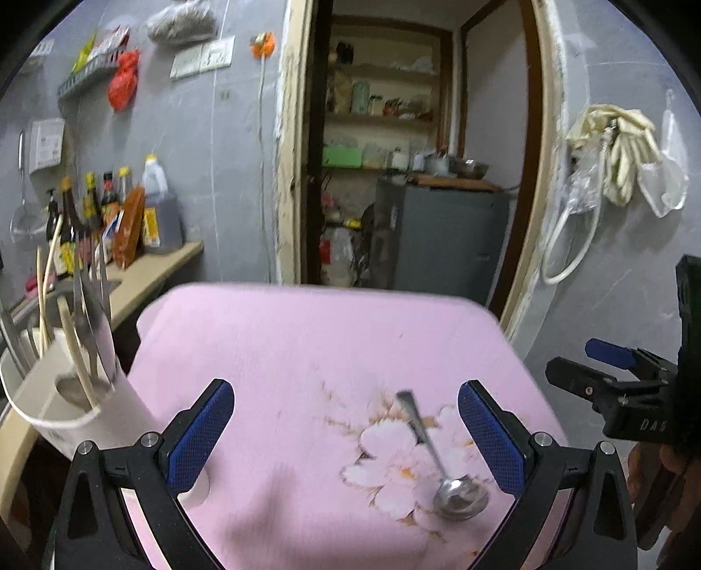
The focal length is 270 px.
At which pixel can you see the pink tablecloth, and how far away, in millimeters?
(307, 351), 310 millimeters

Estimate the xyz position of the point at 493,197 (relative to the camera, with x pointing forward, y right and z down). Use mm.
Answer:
(931, 605, -445)

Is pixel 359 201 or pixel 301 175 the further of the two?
pixel 359 201

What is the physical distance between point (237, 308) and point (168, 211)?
1.298 feet

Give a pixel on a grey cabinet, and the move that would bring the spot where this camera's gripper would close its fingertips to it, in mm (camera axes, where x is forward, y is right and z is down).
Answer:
(447, 237), offset (873, 403, -307)

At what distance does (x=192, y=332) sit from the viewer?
29.2cm

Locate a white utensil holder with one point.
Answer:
(97, 421)

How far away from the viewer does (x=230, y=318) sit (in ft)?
1.058

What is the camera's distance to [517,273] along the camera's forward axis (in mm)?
726

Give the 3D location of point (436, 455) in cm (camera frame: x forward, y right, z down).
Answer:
(20.1, 7.9, 13.2)

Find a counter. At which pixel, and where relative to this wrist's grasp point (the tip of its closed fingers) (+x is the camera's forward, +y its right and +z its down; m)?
(154, 272), offset (0.333, -0.409, -0.105)

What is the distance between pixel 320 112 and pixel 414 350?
4.636 feet

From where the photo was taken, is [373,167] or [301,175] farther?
[373,167]

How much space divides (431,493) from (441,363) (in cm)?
16.1

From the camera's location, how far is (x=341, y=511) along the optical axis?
157 millimetres

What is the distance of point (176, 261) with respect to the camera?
1.695 ft

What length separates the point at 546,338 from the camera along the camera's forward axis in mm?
717

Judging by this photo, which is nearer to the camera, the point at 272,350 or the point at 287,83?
the point at 272,350

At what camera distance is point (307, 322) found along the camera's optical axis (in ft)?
1.140

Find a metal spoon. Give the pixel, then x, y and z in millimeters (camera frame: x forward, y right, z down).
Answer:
[459,500], at (159, 90, 155)

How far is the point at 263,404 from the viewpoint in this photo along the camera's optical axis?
0.241 m

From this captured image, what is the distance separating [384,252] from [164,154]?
1.007 m
